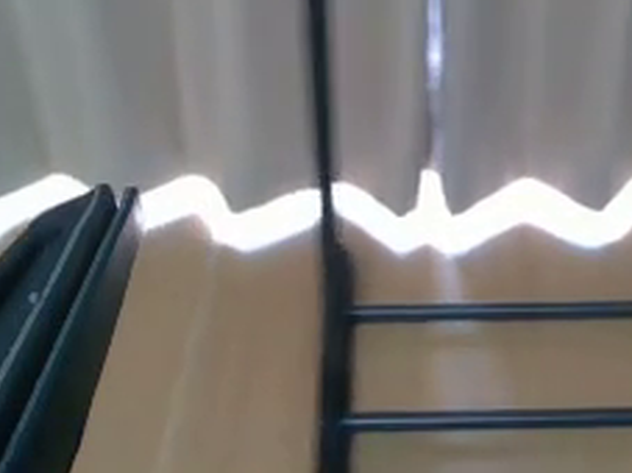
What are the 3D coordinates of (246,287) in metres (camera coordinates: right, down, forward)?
(-0.082, 0.060, 1.113)

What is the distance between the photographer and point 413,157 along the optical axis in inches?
43.79

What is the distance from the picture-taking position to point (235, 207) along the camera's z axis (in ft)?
3.875

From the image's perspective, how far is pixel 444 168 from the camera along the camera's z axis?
1.118 meters

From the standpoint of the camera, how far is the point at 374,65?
1059 millimetres

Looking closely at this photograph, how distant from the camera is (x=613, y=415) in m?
0.913

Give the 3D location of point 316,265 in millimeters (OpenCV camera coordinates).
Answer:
(3, 34, 1139)

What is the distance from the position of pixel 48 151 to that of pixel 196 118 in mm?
224

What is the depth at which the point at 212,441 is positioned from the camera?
0.945 meters

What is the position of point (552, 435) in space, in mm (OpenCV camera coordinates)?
(247, 205, 917)

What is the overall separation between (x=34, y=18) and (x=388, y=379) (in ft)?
1.919

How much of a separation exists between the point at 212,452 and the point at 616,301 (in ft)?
1.657

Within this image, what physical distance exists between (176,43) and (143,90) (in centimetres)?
7.9

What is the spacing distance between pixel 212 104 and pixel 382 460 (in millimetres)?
471

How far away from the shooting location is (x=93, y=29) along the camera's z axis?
1.059m

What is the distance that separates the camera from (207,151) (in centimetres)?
116.5

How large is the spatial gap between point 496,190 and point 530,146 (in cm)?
7.3

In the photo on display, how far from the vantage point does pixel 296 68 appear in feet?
3.563
